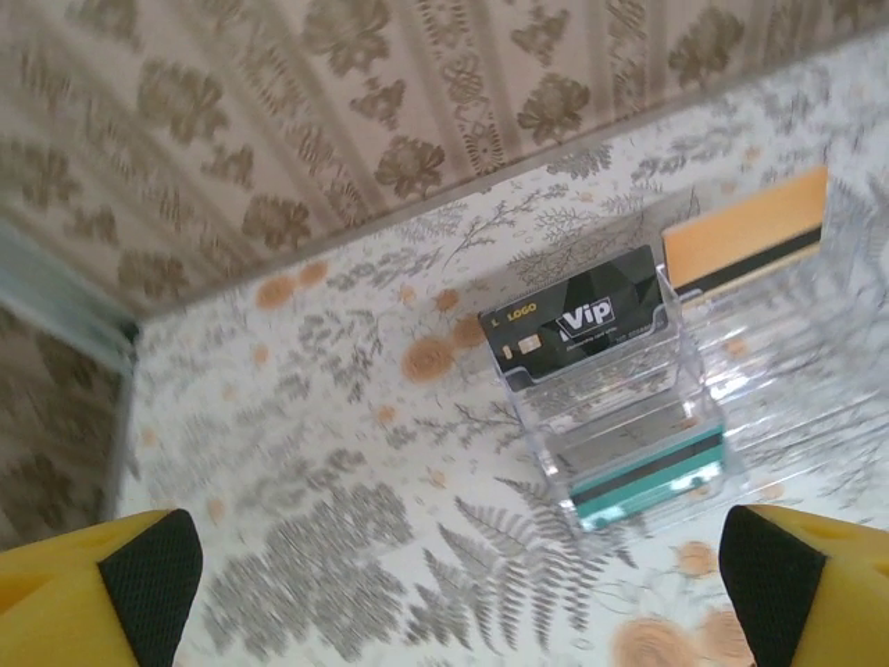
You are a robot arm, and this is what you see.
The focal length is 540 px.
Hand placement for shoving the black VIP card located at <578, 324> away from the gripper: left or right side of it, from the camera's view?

left

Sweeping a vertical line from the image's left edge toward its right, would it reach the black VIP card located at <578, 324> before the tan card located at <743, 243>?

yes

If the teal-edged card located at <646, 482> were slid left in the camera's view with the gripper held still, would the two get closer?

yes

